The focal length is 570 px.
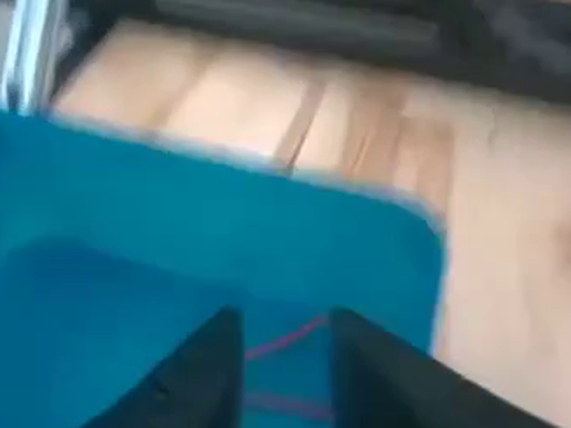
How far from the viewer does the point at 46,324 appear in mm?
219

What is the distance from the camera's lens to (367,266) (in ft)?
0.672

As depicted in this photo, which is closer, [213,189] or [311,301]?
[213,189]

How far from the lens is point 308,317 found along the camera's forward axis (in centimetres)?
22.8

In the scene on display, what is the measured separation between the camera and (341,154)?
29.4 centimetres

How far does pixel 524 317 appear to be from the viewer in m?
0.238

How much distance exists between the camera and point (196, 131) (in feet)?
0.980

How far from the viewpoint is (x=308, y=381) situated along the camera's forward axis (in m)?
0.212

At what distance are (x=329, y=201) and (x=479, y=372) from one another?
0.092 m

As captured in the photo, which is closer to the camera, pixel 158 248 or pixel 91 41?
pixel 158 248

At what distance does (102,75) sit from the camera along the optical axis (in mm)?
324

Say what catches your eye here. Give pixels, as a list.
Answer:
- red band (304, 409)

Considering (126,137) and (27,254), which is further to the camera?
(27,254)

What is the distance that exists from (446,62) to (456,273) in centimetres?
13.8

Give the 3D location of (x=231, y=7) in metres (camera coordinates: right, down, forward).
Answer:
(-0.034, -0.126, 0.350)

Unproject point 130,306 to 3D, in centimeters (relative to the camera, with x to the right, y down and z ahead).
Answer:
(-6.4, 3.8, 22.7)

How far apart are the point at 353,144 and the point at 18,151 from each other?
164 mm

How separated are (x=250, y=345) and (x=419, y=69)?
197 millimetres
